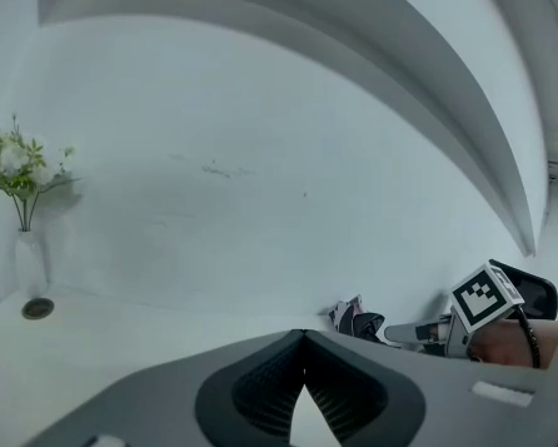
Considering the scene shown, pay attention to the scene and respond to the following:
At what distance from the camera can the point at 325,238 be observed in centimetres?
40.6

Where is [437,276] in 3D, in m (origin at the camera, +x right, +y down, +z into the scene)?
(0.622, 0.203, 0.578)

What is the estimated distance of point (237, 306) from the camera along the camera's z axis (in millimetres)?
378

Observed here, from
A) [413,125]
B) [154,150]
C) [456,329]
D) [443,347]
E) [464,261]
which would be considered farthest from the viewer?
[464,261]

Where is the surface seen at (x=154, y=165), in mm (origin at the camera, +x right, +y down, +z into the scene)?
(-216, -101, 298)

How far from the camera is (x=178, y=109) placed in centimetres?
29.1

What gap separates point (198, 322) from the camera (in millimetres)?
330

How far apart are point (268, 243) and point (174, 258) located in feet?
0.594

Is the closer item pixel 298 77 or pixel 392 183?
pixel 298 77

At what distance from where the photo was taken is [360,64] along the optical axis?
35.3cm

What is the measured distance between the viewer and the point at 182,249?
0.333 metres

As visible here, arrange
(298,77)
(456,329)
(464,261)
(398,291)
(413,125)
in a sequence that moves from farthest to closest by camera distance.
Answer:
(464,261) > (398,291) > (413,125) > (298,77) > (456,329)

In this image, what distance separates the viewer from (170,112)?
288mm

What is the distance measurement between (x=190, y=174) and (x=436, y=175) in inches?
26.31

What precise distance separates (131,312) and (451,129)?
102.1 centimetres

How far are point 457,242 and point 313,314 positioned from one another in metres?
0.689

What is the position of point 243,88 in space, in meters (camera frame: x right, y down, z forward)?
(-0.070, -0.248, 0.311)

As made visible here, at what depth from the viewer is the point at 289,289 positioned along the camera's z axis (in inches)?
15.93

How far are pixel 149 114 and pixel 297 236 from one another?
359mm

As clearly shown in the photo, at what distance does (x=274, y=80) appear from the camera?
0.320 metres

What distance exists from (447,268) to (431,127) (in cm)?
56.7

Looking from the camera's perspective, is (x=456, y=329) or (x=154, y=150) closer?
(x=456, y=329)
